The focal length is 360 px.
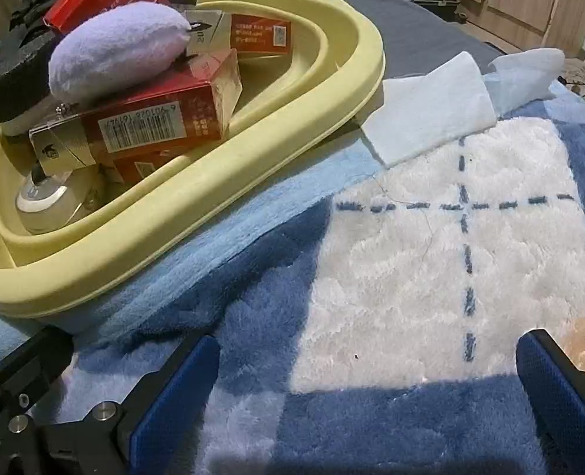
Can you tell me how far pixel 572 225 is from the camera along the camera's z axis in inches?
4.01

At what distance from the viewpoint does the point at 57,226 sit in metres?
0.14

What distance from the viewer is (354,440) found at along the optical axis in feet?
0.27

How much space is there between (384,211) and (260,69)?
0.13m

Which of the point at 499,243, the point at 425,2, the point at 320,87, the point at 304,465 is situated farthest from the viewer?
the point at 425,2

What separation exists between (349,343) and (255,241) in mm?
48

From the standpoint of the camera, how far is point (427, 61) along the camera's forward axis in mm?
196

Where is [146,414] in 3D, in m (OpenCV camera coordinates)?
(-0.035, 0.040, 0.072)

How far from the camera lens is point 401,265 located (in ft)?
0.36

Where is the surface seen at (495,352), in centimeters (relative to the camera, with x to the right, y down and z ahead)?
(5.5, 3.3, 8.7)

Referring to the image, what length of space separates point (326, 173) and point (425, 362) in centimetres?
7.7

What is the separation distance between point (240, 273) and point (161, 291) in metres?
0.03

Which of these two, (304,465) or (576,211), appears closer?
(304,465)

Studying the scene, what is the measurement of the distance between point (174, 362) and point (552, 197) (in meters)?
0.14

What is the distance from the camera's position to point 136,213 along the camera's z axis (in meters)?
0.12

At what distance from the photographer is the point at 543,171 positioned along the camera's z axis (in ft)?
0.39

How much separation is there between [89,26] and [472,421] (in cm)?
18.6

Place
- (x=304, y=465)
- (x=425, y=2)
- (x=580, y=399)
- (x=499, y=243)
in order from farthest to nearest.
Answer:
(x=425, y=2)
(x=499, y=243)
(x=304, y=465)
(x=580, y=399)

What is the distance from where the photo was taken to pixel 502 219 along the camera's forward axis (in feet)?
0.36

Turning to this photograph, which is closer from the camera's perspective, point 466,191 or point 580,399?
point 580,399

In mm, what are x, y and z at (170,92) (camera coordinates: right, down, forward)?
(-46, -51, 120)

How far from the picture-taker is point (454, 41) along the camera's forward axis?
0.22m

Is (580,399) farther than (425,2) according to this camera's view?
No
